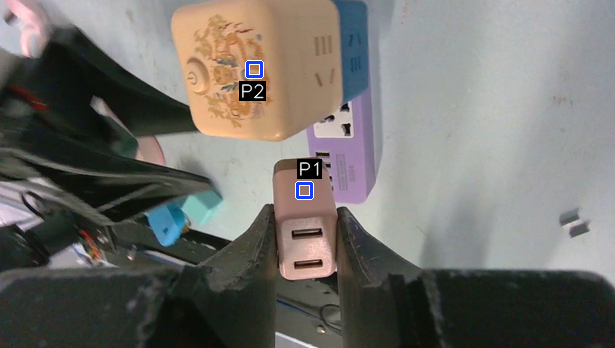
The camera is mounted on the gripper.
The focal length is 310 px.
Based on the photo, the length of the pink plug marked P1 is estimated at 0.055 metres.
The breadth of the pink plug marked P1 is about 0.024 metres.
